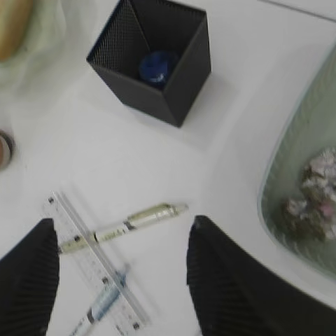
<question>According to the camera on the gripper, do we move up or down to point at the bread at (0, 24)? Reply in plain English.</question>
<answer>Head up to aim at the bread at (0, 24).</answer>
<question>Which way to the bread at (0, 24) from the tool tip, left or right? Reply in plain English.</question>
<answer>Left.</answer>
<question>How far is the bread at (0, 24) beyond where the jaws currently end, along the gripper axis in cm? Reply in plain English.</question>
<answer>It's 31.3 cm.</answer>
